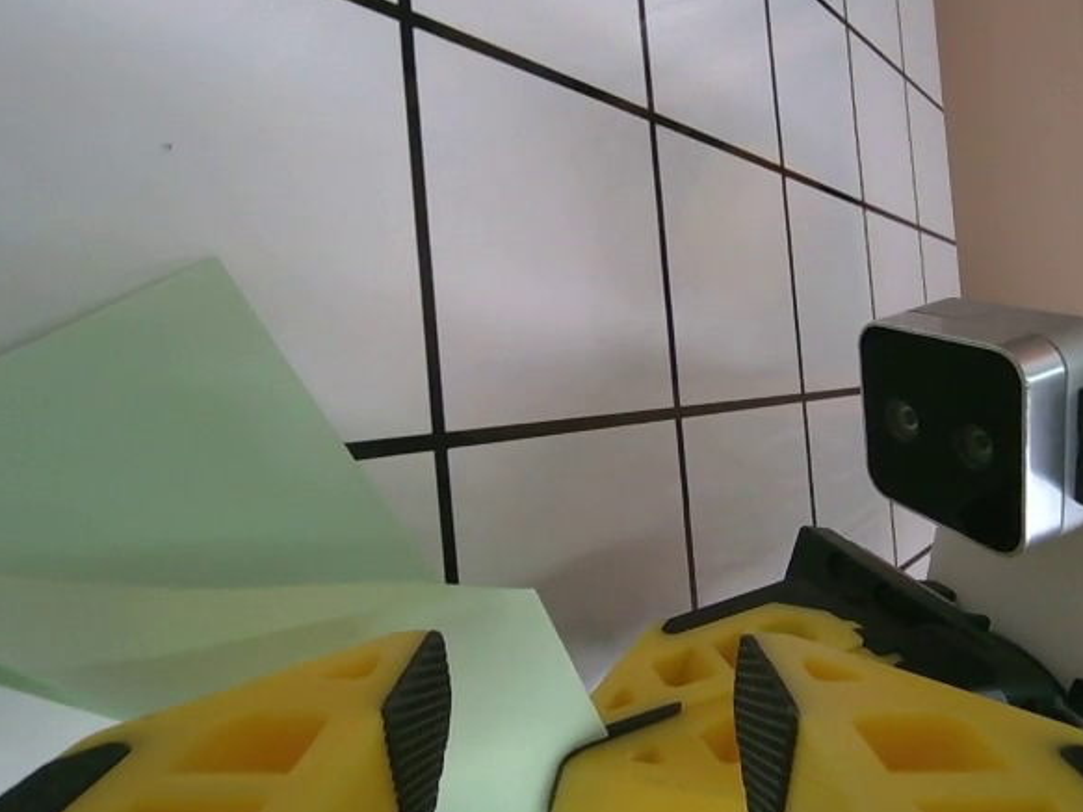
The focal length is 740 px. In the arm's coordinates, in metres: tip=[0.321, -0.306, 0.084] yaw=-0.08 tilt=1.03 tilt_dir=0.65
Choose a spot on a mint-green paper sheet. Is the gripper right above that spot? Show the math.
Mint-green paper sheet: pixel (195, 541)
Where the gripper would land: (291, 613)
Gap right in the picture ≈ -0.019 m
Gap up in the picture ≈ 0.015 m
Picture right, in the arm's axes = (cos(yaw), sin(yaw)) = (cos(-0.08), sin(-0.08)) = (0.997, -0.080)
Picture up, in the arm's axes = (-sin(yaw), cos(yaw)) = (0.080, 0.997)
Move = gap right * picture right + gap up * picture up = -0.019 * (0.997, -0.080) + 0.015 * (0.080, 0.997) = (-0.018, 0.016) m
Goal = tip + move = (0.321, -0.306) + (-0.018, 0.016) = (0.303, -0.290) m
Distance to move = sqrt((-0.018)^2 + 0.016^2) = 0.024 m
Lined up (within 0.02 m)? 0.024 >= 0.02, so no
